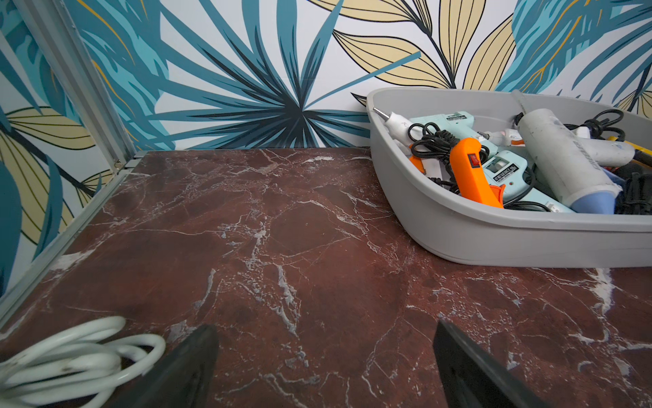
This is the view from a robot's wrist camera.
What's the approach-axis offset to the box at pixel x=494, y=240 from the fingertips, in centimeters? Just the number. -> 9.8
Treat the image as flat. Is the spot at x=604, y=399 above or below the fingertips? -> below
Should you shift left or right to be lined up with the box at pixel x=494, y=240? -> right
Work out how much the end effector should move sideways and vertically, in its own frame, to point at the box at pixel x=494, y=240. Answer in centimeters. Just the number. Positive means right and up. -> [14.5, -2.8]
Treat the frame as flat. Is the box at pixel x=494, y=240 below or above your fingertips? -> above
